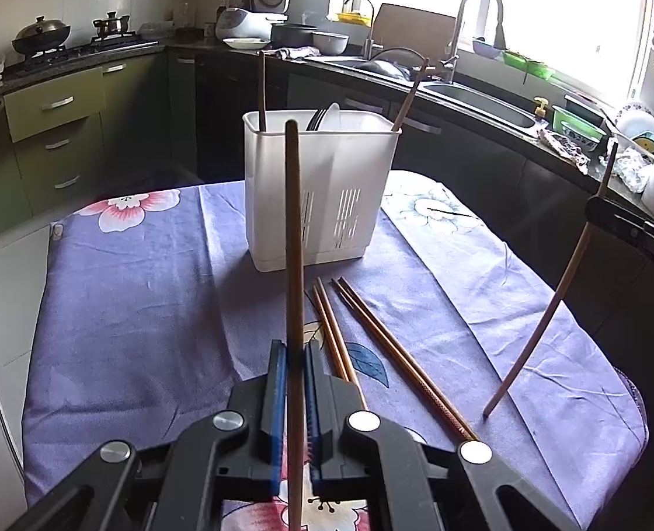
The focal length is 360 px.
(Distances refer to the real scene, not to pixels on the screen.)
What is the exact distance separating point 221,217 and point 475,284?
1.078ft

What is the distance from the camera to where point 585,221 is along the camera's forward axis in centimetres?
70.4

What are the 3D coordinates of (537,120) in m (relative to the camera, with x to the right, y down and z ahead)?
(0.729, -0.486, 1.002)

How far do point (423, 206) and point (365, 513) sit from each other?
1.445 ft

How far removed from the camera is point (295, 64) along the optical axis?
1045 millimetres

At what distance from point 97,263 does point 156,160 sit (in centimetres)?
170.6

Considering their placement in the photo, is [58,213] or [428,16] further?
[58,213]

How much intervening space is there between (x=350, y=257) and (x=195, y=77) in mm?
1447

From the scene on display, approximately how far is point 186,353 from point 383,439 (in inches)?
9.90

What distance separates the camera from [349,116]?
353 mm

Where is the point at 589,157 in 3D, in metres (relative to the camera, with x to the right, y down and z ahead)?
(0.707, -0.282, 0.737)

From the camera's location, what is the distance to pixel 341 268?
401 millimetres

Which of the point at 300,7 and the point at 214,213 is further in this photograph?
the point at 300,7

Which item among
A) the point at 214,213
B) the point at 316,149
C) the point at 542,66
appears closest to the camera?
the point at 316,149

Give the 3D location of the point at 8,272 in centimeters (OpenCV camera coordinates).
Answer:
(-143.0, 3.3, 115.0)

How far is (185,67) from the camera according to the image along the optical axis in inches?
55.61

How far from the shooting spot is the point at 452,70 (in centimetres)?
111.0

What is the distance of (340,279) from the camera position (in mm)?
384

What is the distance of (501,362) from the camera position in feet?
1.06

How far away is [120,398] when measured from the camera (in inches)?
9.42

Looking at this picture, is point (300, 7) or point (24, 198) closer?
point (24, 198)

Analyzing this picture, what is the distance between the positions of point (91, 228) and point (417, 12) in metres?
1.48

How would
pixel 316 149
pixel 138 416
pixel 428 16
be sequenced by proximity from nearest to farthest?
pixel 138 416, pixel 316 149, pixel 428 16
